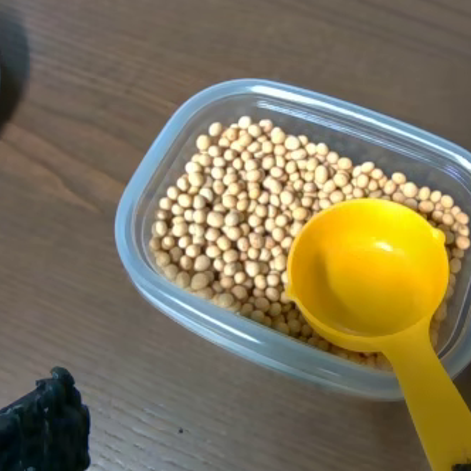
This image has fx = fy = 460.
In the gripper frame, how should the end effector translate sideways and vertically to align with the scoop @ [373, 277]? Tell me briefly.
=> The gripper should go 3.4 cm right and 3.3 cm down.
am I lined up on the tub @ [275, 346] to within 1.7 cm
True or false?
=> false
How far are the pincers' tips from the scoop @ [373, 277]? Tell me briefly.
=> Around 12.4 cm to the scoop @ [373, 277].
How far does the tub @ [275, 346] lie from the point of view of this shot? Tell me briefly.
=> The camera is 17.6 cm from the tub @ [275, 346].
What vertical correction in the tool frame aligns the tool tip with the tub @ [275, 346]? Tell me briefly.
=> Shift 3.9 cm down.
